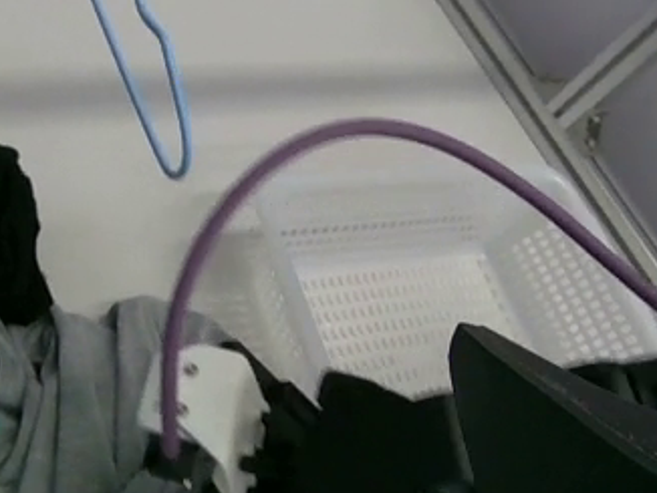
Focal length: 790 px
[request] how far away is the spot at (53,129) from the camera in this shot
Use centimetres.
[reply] 64.4 cm
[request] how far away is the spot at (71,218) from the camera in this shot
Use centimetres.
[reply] 60.7 cm
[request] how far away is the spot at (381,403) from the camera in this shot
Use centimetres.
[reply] 30.5 cm
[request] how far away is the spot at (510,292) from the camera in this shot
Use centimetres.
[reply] 79.1 cm
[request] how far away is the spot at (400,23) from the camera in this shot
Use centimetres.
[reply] 97.2 cm
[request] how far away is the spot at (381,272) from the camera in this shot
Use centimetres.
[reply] 73.5 cm
